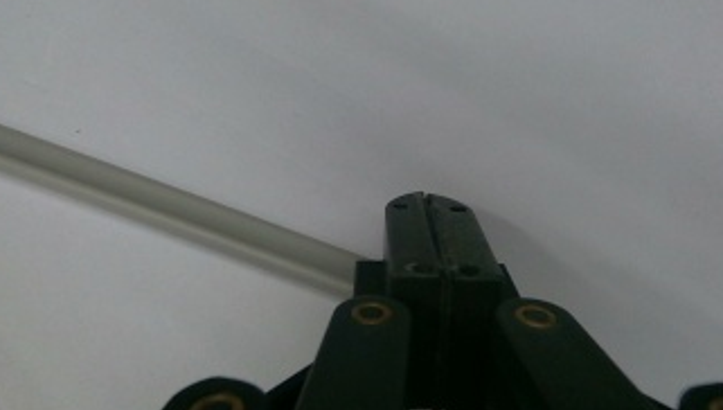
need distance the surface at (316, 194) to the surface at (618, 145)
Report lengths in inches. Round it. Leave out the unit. 3
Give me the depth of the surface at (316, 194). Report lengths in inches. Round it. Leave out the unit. 5
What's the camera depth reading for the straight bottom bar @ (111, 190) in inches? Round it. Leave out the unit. 5
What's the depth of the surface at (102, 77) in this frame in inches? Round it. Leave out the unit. 5
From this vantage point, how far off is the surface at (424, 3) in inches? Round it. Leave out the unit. 5
